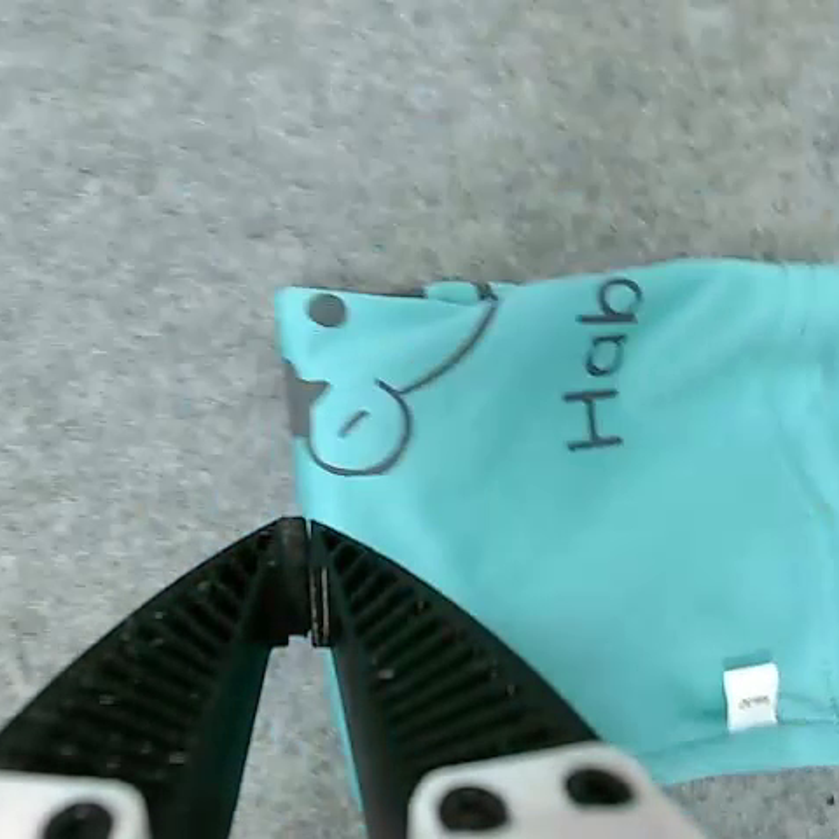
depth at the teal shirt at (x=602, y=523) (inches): 8.2
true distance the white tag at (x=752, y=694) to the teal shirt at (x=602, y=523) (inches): 2.5
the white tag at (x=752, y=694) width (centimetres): 1.4
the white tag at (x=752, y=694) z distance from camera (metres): 0.213
